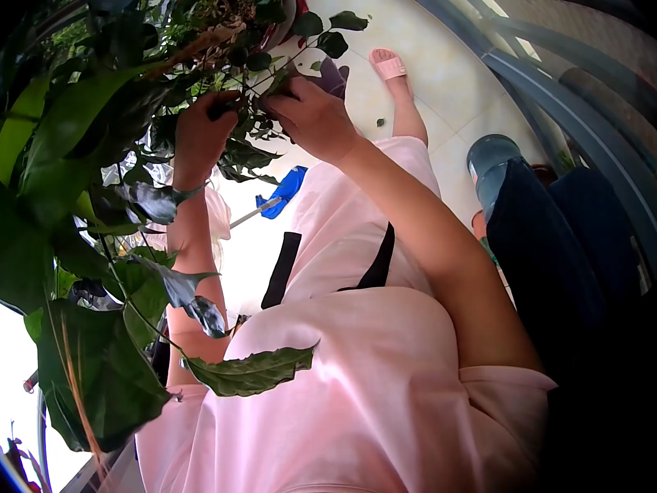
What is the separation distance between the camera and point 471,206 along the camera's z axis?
40.61 inches

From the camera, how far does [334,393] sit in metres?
0.156

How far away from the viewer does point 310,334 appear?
189 mm

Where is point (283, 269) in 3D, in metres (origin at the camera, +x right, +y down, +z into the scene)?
(-0.074, 0.038, 0.410)

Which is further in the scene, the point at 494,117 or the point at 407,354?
the point at 494,117

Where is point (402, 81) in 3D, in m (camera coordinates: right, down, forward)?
(0.243, -0.547, 0.675)

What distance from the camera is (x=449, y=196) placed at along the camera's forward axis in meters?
1.049

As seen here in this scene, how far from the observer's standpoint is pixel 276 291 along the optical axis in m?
0.386

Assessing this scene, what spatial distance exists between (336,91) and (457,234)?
0.249m

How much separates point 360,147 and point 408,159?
24.4 cm

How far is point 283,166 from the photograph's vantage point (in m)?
1.139

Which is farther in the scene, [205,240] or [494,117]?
[494,117]

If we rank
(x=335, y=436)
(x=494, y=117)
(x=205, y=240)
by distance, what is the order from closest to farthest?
(x=335, y=436) → (x=205, y=240) → (x=494, y=117)

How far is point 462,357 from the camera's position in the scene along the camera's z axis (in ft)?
0.609

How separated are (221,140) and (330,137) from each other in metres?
0.123

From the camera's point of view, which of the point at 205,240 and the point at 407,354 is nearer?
the point at 407,354

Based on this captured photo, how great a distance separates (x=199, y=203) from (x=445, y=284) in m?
0.288

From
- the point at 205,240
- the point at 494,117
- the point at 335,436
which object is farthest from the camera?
the point at 494,117

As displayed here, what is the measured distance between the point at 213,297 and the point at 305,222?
27.4cm

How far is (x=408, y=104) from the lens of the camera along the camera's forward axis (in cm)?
62.5

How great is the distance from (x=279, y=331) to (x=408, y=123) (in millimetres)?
629

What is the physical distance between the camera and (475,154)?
85.2 centimetres

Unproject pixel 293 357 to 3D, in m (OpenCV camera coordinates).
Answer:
(-0.026, 0.083, 0.175)
